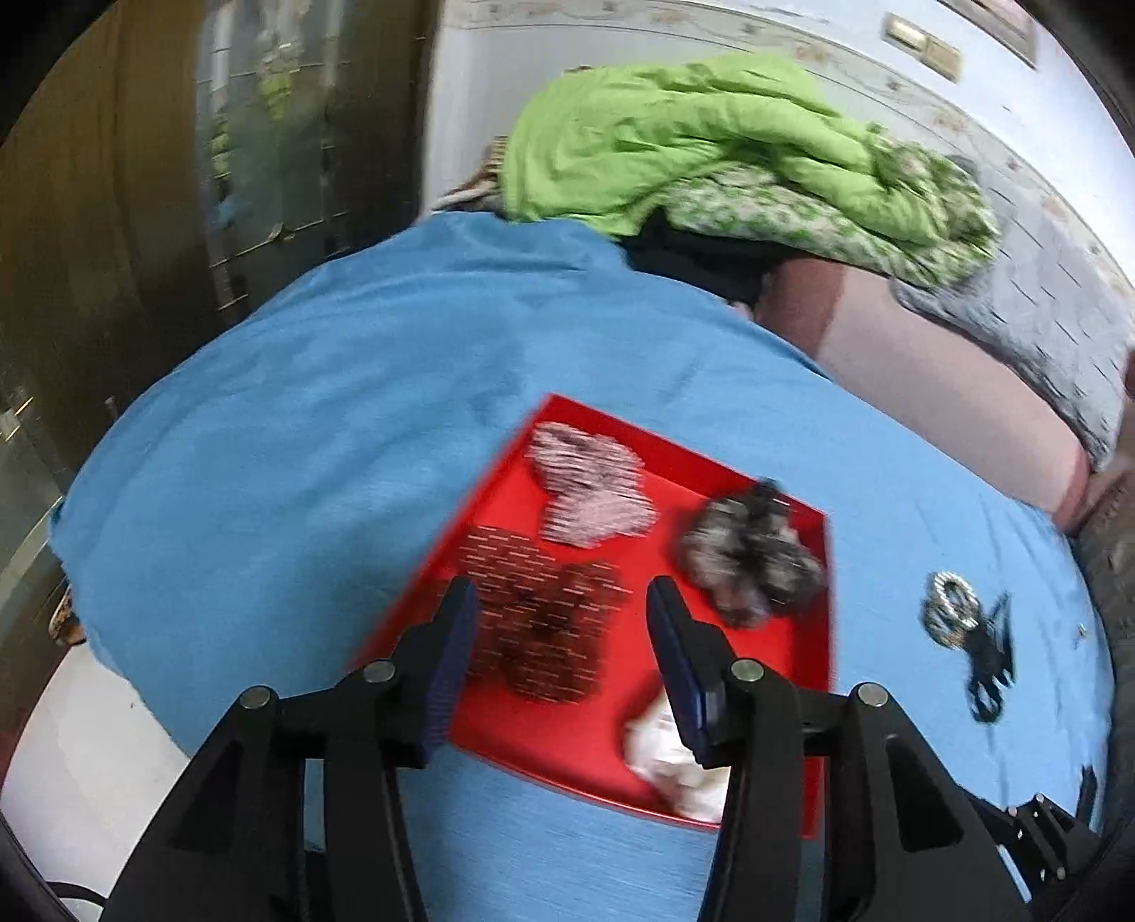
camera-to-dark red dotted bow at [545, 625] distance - 19 centimetres
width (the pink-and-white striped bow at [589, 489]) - 7 centimetres
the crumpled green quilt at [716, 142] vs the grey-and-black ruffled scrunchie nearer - The grey-and-black ruffled scrunchie
